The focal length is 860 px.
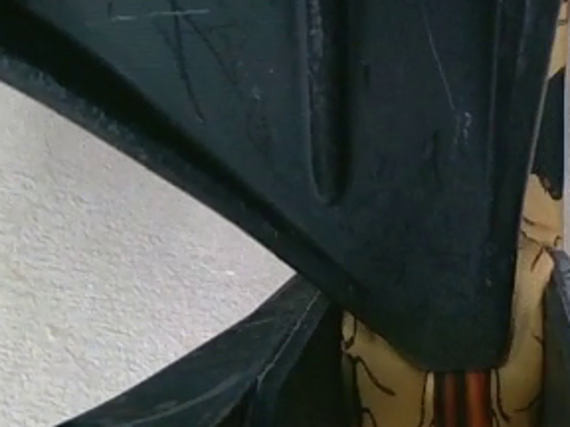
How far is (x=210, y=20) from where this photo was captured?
9.3cm

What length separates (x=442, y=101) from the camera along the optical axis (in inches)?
3.71

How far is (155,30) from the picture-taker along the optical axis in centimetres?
9.5

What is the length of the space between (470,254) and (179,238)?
78 mm

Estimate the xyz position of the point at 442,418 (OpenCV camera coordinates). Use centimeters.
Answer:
(2.4, 3.1, 13.2)

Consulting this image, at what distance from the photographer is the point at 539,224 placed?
135mm

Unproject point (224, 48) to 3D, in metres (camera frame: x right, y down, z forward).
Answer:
(-0.006, -0.018, 0.095)

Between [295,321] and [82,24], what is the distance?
4.3 cm

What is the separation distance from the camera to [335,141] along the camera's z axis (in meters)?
0.098

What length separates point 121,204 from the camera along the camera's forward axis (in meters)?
0.175

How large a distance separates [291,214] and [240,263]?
6.3 cm

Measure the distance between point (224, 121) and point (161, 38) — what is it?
0.011 m

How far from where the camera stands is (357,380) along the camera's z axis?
0.133 m

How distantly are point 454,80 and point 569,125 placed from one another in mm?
68

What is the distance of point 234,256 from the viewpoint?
0.168 metres

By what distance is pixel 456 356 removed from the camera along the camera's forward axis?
118 millimetres

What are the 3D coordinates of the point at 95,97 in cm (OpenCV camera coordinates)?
(-1.9, -1.3, 9.7)
